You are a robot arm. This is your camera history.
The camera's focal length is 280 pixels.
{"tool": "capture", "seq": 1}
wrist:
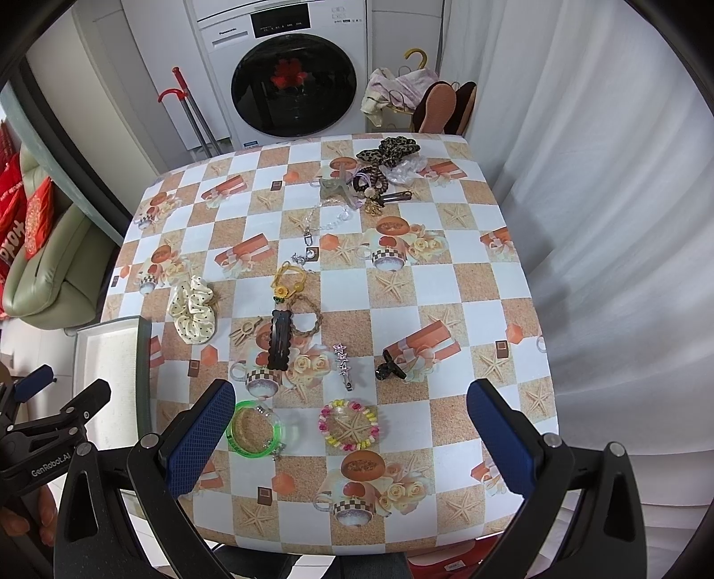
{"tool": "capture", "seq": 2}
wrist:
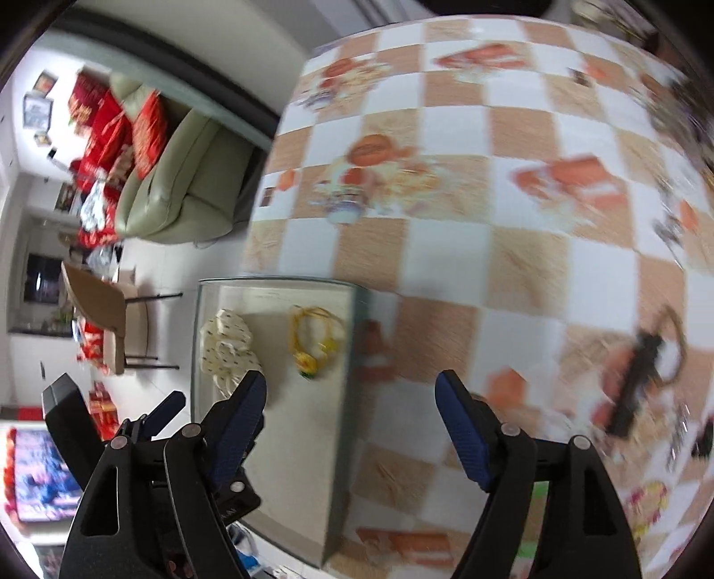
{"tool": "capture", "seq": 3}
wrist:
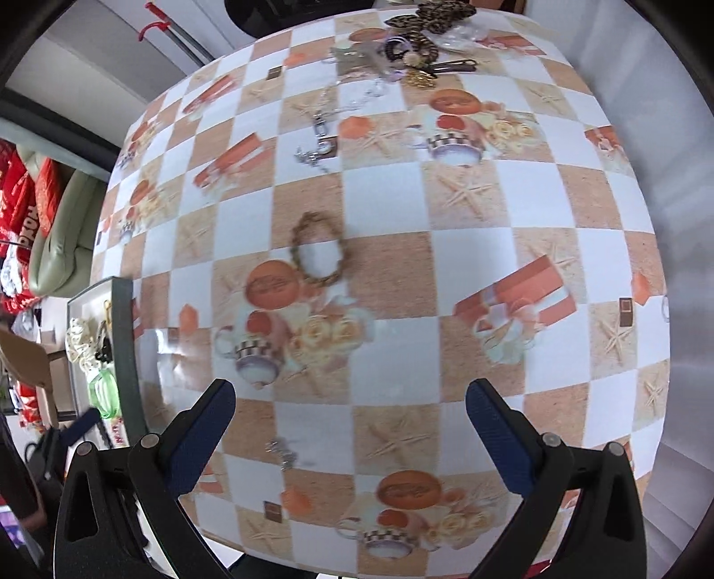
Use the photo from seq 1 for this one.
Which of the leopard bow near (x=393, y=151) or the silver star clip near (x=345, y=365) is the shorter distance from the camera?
silver star clip
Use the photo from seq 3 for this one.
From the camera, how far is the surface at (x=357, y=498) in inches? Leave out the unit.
7.5
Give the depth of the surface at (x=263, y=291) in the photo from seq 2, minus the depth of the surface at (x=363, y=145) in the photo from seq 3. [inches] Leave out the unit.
2.7
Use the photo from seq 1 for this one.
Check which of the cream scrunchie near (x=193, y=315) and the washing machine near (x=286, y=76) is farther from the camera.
washing machine
